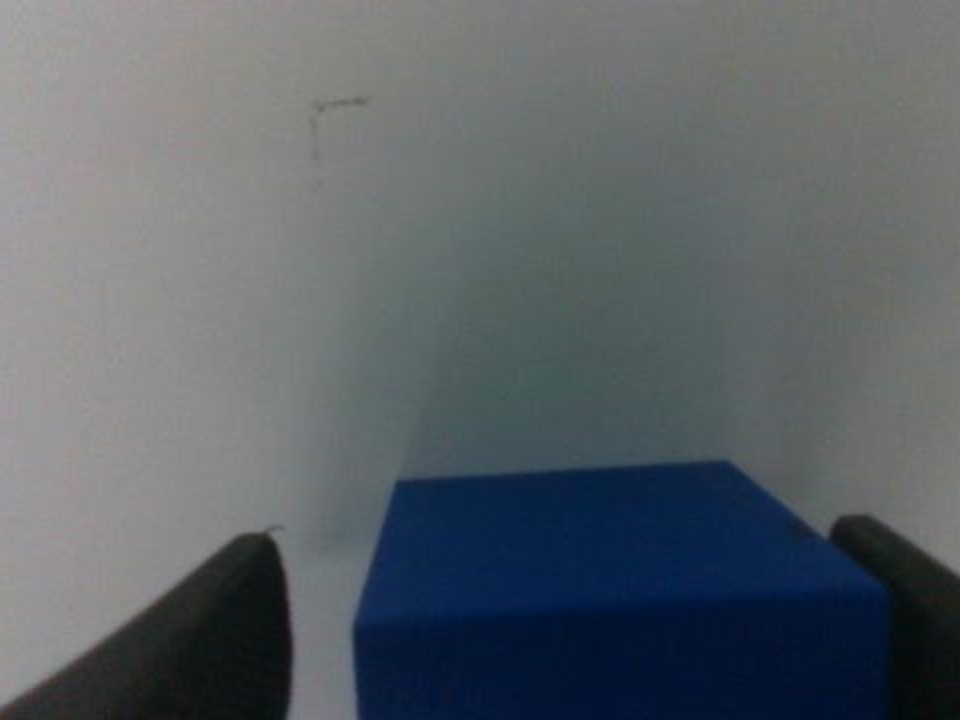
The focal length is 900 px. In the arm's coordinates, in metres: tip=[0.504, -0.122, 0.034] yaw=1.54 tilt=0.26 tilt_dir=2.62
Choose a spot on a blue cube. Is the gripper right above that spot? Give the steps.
Blue cube: at (617, 589)
Going straight down, the gripper lands at: (555, 596)
Error right in the image ≈ 0.005 m
Error up in the image ≈ 0.008 m
Image right, in the arm's axes = (cos(yaw), sin(yaw)) = (cos(1.54), sin(1.54)) = (0.031, 1.000)
Image up, in the arm's axes = (-sin(yaw), cos(yaw)) = (-1.000, 0.031)
Move = error right × image right + error up × image up = 0.005 × (0.031, 1.000) + 0.008 × (-1.000, 0.031) = (-0.008, 0.005) m
New position = tip + move = (0.504, -0.122) + (-0.008, 0.005) = (0.496, -0.117) m
Distance to move = √((-0.008)² + 0.005²) = 0.009 m
Lined up (within 0.02 m)? 0.009 < 0.02, so yes
